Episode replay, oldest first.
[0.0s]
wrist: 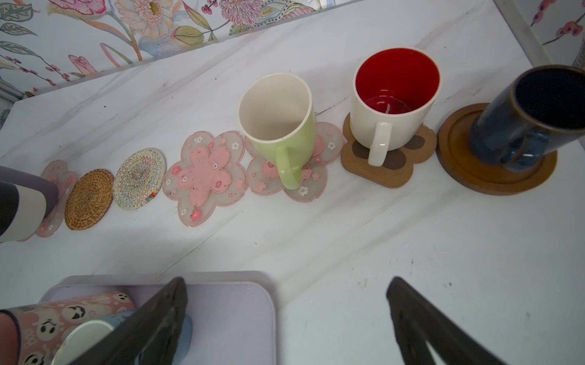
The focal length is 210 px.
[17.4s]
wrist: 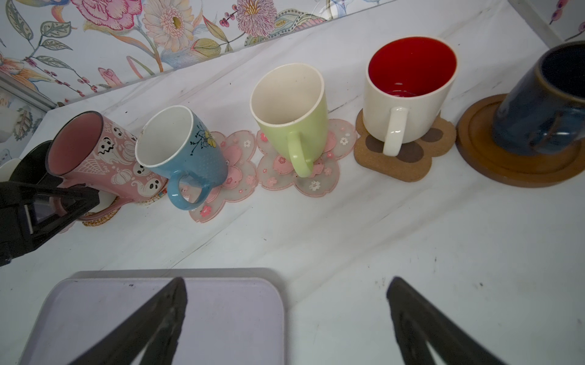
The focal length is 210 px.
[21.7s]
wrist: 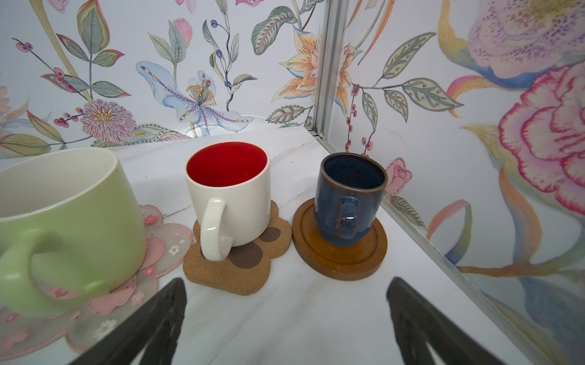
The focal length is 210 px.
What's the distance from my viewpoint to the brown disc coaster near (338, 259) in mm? Close to 212 mm.
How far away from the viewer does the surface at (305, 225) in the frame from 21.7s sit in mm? The depth is 248 mm.
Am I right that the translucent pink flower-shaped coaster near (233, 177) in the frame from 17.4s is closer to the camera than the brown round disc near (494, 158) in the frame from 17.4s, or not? no
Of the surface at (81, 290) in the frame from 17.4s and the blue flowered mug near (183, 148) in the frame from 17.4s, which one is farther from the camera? Looks like the surface at (81, 290) in the frame from 17.4s.
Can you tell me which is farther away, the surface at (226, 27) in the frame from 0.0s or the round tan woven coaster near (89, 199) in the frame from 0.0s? It would be the surface at (226, 27) in the frame from 0.0s.
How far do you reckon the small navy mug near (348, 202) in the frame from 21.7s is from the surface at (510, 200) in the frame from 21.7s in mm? approx 183 mm
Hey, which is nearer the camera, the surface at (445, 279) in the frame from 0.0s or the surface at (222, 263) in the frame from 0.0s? That would be the surface at (445, 279) in the frame from 0.0s.
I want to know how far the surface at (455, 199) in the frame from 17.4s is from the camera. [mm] Somewhere near 224 mm.
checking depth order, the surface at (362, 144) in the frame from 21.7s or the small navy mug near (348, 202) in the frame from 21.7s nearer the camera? Closer: the small navy mug near (348, 202) in the frame from 21.7s
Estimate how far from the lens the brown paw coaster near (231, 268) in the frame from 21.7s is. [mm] It's about 205 mm away.
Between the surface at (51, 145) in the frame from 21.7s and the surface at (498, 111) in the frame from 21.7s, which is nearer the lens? Looks like the surface at (498, 111) in the frame from 21.7s.
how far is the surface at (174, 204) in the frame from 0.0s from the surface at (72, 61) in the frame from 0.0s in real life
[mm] Estimated: 519 mm.
